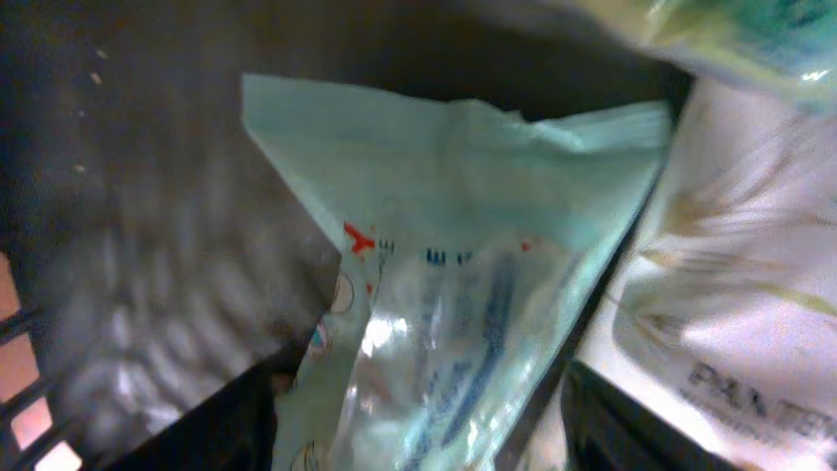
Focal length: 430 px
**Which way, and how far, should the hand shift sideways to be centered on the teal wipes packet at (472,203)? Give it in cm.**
right by 1.2 cm

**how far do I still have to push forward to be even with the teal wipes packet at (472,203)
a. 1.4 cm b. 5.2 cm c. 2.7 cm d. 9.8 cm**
a

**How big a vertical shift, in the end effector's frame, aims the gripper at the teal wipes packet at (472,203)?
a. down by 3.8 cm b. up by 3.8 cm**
b

